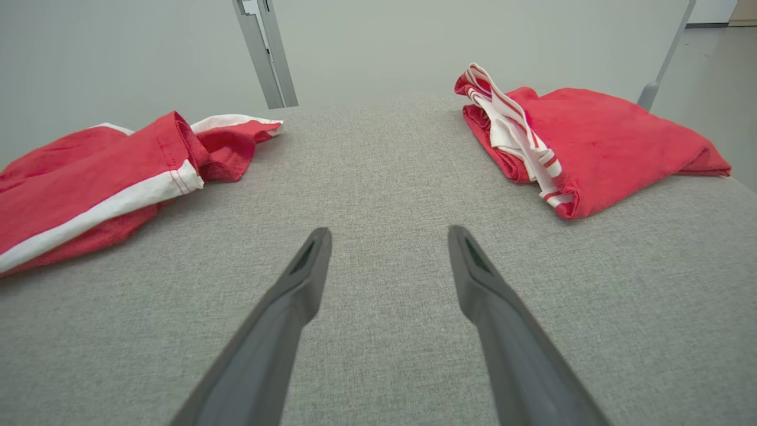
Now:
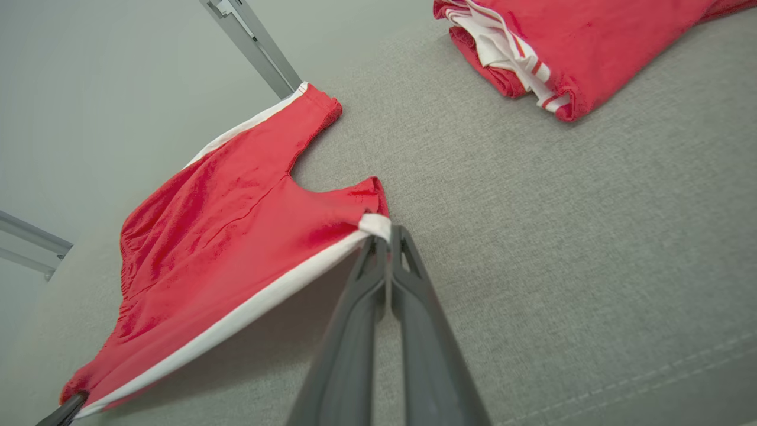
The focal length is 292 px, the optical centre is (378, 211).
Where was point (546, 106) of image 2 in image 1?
[548, 199]
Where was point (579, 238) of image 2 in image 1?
[567, 334]
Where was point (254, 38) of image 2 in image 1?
[268, 50]
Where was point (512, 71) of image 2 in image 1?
[520, 159]
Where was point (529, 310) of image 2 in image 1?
hidden
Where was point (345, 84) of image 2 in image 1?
[352, 117]
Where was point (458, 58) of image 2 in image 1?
[467, 132]
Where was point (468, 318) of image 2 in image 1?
[441, 397]
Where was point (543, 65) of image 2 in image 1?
[557, 161]
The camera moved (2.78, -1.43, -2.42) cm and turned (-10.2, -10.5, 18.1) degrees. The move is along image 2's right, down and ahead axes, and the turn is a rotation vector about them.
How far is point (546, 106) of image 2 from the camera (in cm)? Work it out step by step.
Same point in image 1: (548, 199)
Lens distortion: small
Without the rotation = (548, 199) rotated by (10.2, 10.5, -18.1) degrees = (614, 69)
Parallax in x = 614 - 546 = 68 px
Pixels from centre = 614 - 378 = 236 px
Depth = (focal length * move right - pixels from centre * move ahead) / parallax = (292 * 2.78 - 236 * (-2.42)) / 68 = (811.76 - (-571.12)) / 68 = 1382.88 / 68 = 20.3 cm
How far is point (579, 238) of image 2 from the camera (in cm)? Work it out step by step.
Same point in image 1: (567, 334)
Lens distortion: small
Without the rotation = (567, 334) rotated by (10.2, 10.5, -18.1) degrees = (669, 212)
Parallax in x = 669 - 579 = 90 px
Pixels from centre = 669 - 378 = 291 px
Depth = (focal length * move right - pixels from centre * move ahead) / parallax = (292 * 2.78 - 291 * (-2.42)) / 90 = (811.76 - (-704.22)) / 90 = 1515.98 / 90 = 16.8 cm
